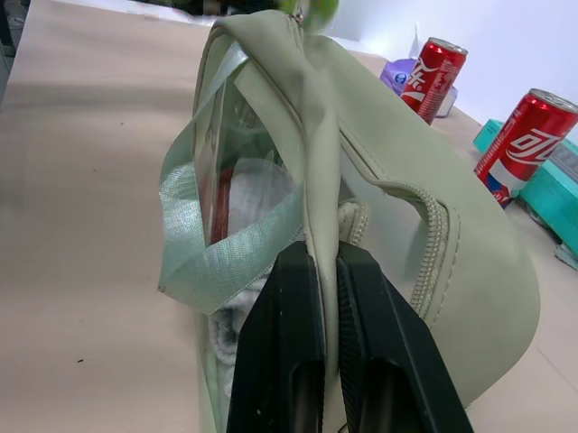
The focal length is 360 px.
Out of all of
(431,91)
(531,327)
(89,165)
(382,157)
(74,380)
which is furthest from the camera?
(431,91)

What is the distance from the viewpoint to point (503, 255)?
0.091 metres

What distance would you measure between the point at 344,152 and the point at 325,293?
60mm

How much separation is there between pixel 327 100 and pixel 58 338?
18.9cm

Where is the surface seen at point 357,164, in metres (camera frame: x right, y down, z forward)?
(0.024, -0.018, 0.119)

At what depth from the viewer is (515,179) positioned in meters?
0.379

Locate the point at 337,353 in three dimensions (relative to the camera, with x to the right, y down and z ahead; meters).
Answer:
(0.011, 0.028, 0.074)

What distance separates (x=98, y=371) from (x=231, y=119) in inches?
5.88

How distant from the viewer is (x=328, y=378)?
7.4 centimetres

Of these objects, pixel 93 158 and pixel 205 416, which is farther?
pixel 93 158

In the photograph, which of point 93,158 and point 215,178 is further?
point 93,158

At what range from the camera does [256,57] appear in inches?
6.07

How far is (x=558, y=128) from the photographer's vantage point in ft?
1.127

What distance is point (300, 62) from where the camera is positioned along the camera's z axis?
0.452 ft

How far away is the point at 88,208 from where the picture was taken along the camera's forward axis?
27.3cm

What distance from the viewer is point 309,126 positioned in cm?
11.6

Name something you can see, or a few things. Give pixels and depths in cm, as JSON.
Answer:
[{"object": "zipper track", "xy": [433, 244], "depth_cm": 8.7}]

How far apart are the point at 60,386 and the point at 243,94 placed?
0.552 ft
